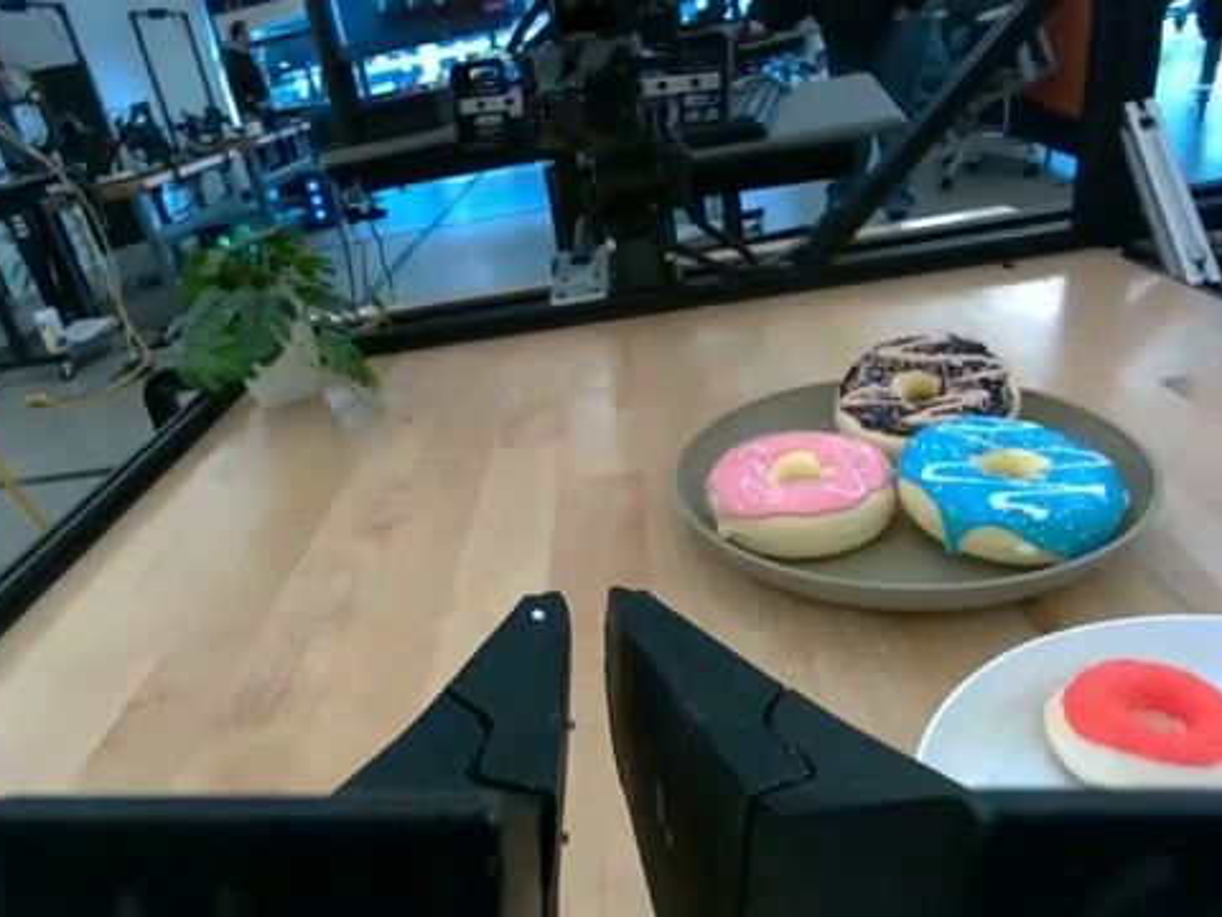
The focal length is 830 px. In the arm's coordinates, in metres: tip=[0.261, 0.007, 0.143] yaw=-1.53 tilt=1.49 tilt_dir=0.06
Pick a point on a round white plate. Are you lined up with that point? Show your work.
Round white plate: at (983, 747)
Spot straight below the gripper: below the picture
Offset right in the picture ~ 0.113 m
Offset up in the picture ~ 0.101 m
Picture right, in the arm's axes = (cos(yaw), sin(yaw)) = (cos(-1.53), sin(-1.53)) = (0.041, -0.999)
Picture up, in the arm's axes = (-sin(yaw), cos(yaw)) = (0.999, 0.041)
Move = offset right * picture right + offset up * picture up = 0.113 * (0.041, -0.999) + 0.101 * (0.999, 0.041) = (0.106, -0.109) m
Target = tip + move = (0.261, 0.007) + (0.106, -0.109) = (0.367, -0.102) m
Length of the move = sqrt(0.106**2 + (-0.109)**2) = 0.152 m
Lined up (within 0.02 m)? 0.152 >= 0.02, so no
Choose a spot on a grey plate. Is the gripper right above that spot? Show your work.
Grey plate: at (897, 574)
Spot straight below the gripper: below the picture
Offset right in the picture ~ 0.132 m
Offset up in the picture ~ 0.207 m
Picture right, in the arm's axes = (cos(yaw), sin(yaw)) = (cos(-1.53), sin(-1.53)) = (0.041, -0.999)
Picture up, in the arm's axes = (-sin(yaw), cos(yaw)) = (0.999, 0.041)
Move = offset right * picture right + offset up * picture up = 0.132 * (0.041, -0.999) + 0.207 * (0.999, 0.041) = (0.212, -0.123) m
Target = tip + move = (0.261, 0.007) + (0.212, -0.123) = (0.473, -0.116) m
Length of the move = sqrt(0.212**2 + (-0.123)**2) = 0.245 m
Lined up (within 0.02 m)? 0.245 >= 0.02, so no
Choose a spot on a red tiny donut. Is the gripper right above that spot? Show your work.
Red tiny donut: at (1118, 689)
Spot straight below the gripper: below the picture
Offset right in the picture ~ 0.160 m
Offset up in the picture ~ 0.112 m
Picture right, in the arm's axes = (cos(yaw), sin(yaw)) = (cos(-1.53), sin(-1.53)) = (0.041, -0.999)
Picture up, in the arm's axes = (-sin(yaw), cos(yaw)) = (0.999, 0.041)
Move = offset right * picture right + offset up * picture up = 0.160 * (0.041, -0.999) + 0.112 * (0.999, 0.041) = (0.118, -0.155) m
Target = tip + move = (0.261, 0.007) + (0.118, -0.155) = (0.379, -0.148) m
Length of the move = sqrt(0.118**2 + (-0.155)**2) = 0.195 m
Lined up (within 0.02 m)? 0.195 >= 0.02, so no
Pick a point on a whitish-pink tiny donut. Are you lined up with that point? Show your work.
Whitish-pink tiny donut: at (803, 485)
Spot straight below the gripper: below the picture
Offset right in the picture ~ 0.107 m
Offset up in the picture ~ 0.252 m
Picture right, in the arm's axes = (cos(yaw), sin(yaw)) = (cos(-1.53), sin(-1.53)) = (0.041, -0.999)
Picture up, in the arm's axes = (-sin(yaw), cos(yaw)) = (0.999, 0.041)
Move = offset right * picture right + offset up * picture up = 0.107 * (0.041, -0.999) + 0.252 * (0.999, 0.041) = (0.256, -0.097) m
Target = tip + move = (0.261, 0.007) + (0.256, -0.097) = (0.517, -0.090) m
Length of the move = sqrt(0.256**2 + (-0.097)**2) = 0.274 m
Lined up (within 0.02 m)? 0.274 >= 0.02, so no
